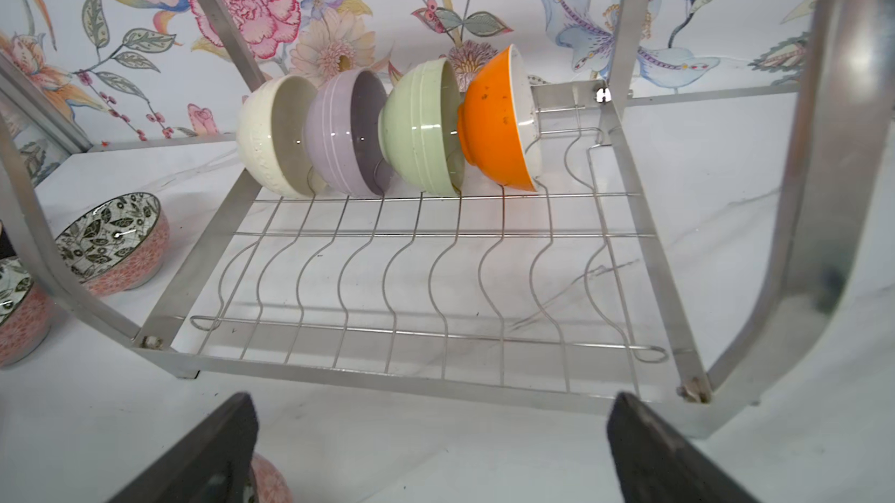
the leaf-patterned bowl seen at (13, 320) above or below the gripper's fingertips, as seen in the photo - above
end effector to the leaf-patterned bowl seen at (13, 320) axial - 18.4 centimeters
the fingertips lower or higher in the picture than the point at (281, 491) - higher
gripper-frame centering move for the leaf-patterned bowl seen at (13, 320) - 36.5 centimeters to the left, 14.2 centimeters down
